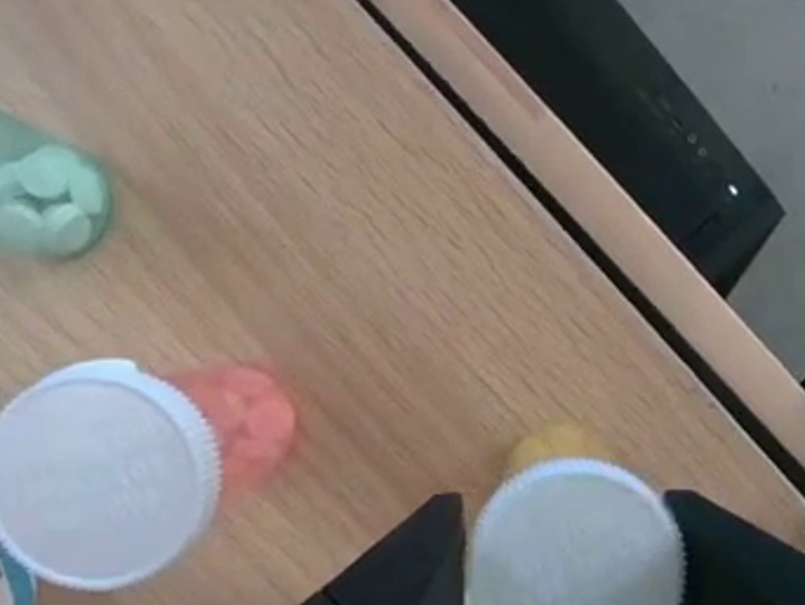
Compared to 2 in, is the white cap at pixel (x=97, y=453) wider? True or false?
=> false
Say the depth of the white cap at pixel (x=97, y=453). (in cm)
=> Depth: 8.8 cm.
